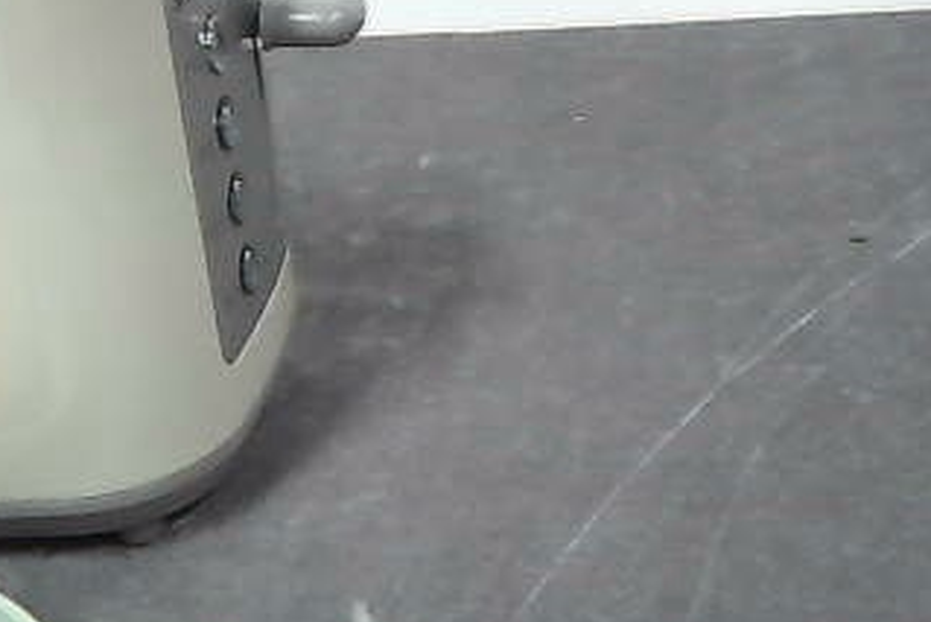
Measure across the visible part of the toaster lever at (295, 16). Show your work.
Real span ≈ 3.0 cm
Edges: (258, 16), (363, 16)
Span in the image = 363 − 258 = 105 px
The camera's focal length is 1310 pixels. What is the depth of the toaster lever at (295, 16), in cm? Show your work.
Distance = focal length × real span / span in the image = 1310 × 3.0 / 105 = 37.4 cm
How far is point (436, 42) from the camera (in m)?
0.743
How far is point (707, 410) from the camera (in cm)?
39.8
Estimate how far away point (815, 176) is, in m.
0.537
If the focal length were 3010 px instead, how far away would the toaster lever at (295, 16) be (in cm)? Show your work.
Distance = focal length × real span / span in the image = 3010 × 3.0 / 105 = 86.0 cm
